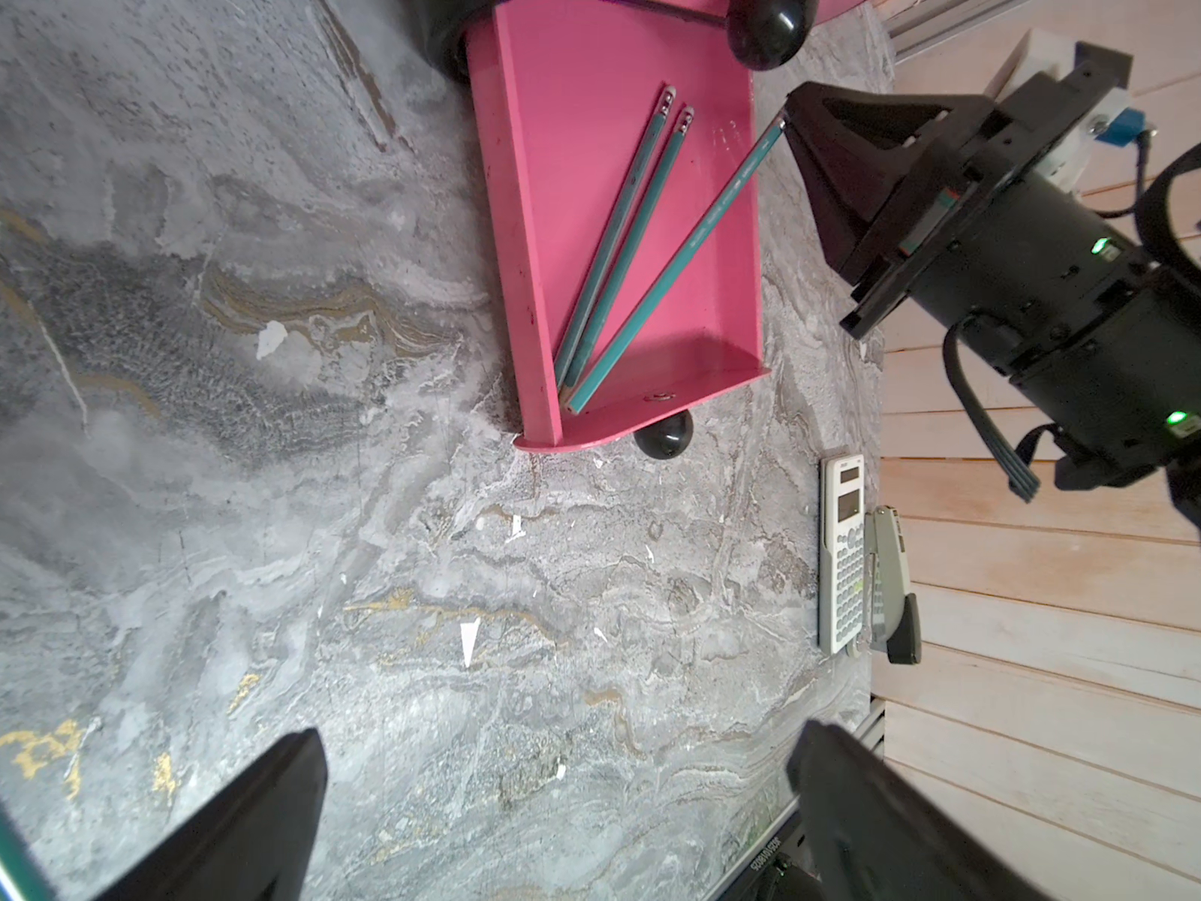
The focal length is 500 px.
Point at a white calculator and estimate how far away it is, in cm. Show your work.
Pixel: (841, 553)
Edges: (841, 650), (844, 456)
Size in pixels = sqrt((844 - 841)^2 + (650 - 456)^2) = 194 px
True size ≈ 17.0 cm
Distance = focal length * true size / size in pixels = 500 * 17.0 / 194 = 43.8 cm
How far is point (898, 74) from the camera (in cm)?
57.8
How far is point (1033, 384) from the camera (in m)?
0.202
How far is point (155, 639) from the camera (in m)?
0.143
